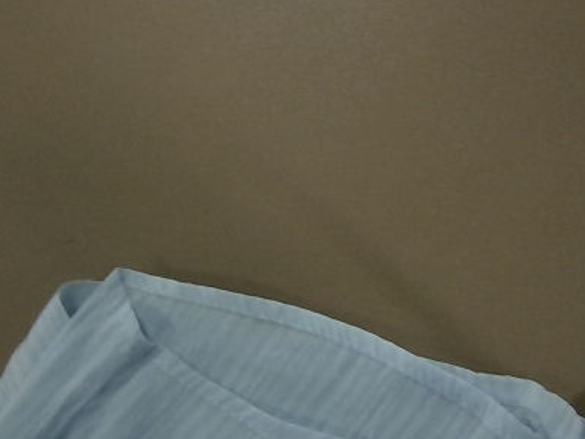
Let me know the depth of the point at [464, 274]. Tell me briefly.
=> About 25.2 centimetres from the camera.
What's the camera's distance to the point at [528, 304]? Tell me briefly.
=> About 24.7 centimetres from the camera.
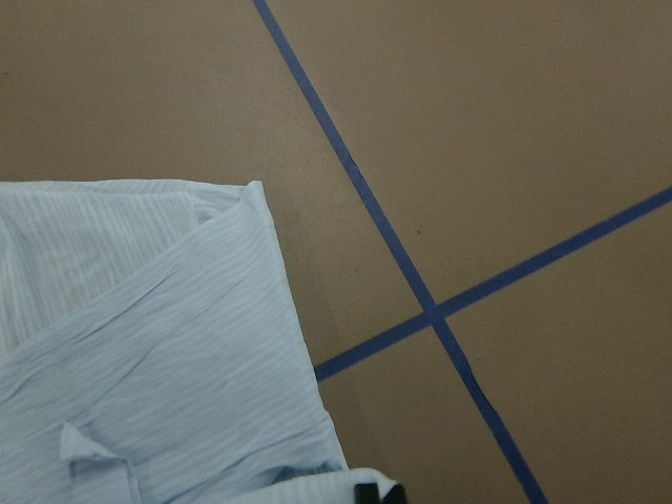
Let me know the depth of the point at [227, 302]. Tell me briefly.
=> About 32.0 centimetres from the camera.
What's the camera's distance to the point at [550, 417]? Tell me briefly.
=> About 30.8 centimetres from the camera.
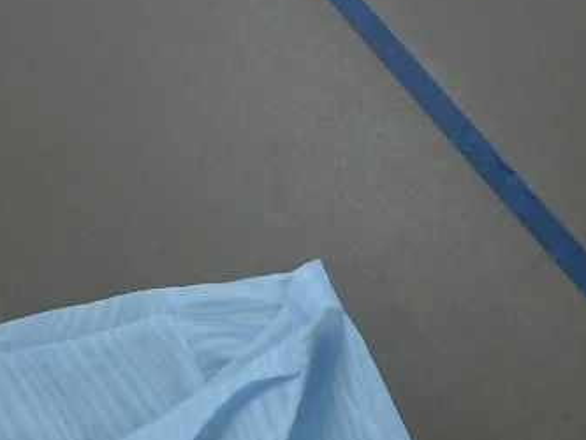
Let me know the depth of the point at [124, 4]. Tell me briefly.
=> About 34.4 centimetres from the camera.
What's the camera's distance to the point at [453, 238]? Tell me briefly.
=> About 26.9 centimetres from the camera.
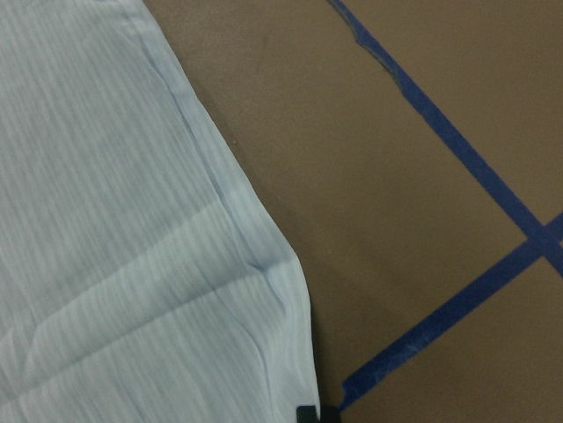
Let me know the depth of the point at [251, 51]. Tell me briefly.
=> About 22.9 centimetres from the camera.
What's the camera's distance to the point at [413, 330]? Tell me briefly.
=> About 18.8 centimetres from the camera.
